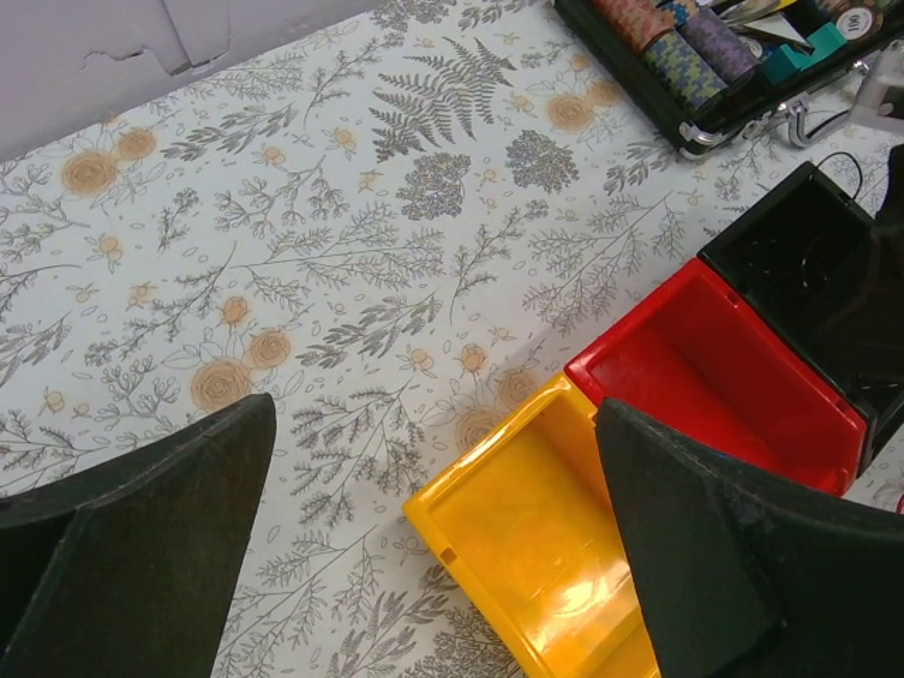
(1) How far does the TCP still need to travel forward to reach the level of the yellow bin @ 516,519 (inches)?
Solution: ~2.5 in
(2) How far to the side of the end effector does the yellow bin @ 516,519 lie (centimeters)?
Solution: 5.0 cm to the right
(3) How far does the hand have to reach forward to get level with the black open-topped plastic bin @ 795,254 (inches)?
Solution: ~9.4 in
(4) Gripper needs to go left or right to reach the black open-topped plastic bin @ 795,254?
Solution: Right
